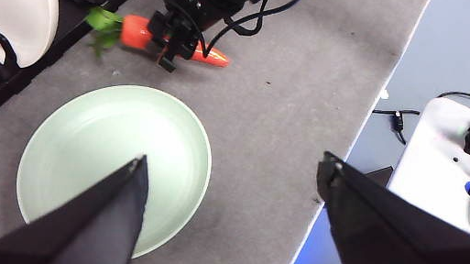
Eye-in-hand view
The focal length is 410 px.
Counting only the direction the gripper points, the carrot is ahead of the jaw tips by 40.6 cm.
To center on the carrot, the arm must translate left.
